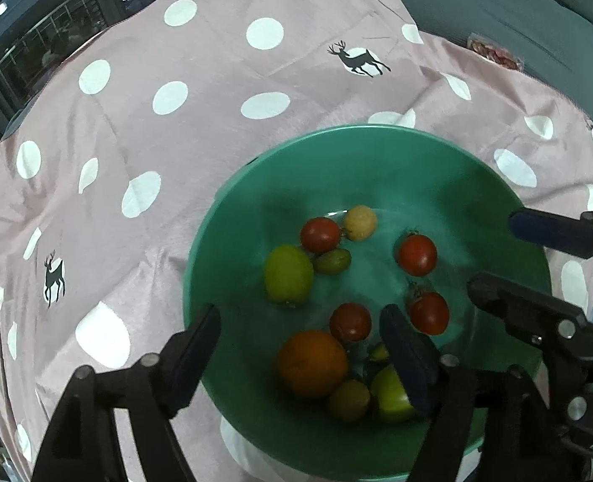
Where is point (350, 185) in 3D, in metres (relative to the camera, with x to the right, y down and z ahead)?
(0.043, -0.044, 0.197)

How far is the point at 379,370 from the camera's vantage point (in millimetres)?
153

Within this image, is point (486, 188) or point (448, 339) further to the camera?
point (448, 339)

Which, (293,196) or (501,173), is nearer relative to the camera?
(293,196)

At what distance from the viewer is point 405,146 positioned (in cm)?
16.1

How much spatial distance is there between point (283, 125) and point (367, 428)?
0.306 m

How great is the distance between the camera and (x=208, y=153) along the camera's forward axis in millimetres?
288

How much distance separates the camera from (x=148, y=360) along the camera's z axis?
0.220 feet

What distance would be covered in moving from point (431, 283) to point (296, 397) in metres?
0.128

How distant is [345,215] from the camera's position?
0.653 ft

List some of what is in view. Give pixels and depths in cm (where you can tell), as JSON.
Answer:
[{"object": "green bowl", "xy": [428, 167], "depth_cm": 16.3}, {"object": "grey sofa", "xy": [534, 17]}, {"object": "pink cloth", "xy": [175, 133], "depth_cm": 31.9}]

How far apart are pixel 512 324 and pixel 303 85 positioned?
1.239ft

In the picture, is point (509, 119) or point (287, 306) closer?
point (287, 306)

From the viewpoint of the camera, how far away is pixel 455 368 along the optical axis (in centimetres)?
6.2

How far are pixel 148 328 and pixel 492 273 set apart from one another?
0.276m

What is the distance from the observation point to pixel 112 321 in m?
0.184

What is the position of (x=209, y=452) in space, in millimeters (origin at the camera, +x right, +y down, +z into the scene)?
(-65, 154, 133)

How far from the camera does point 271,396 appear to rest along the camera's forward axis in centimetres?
13.3
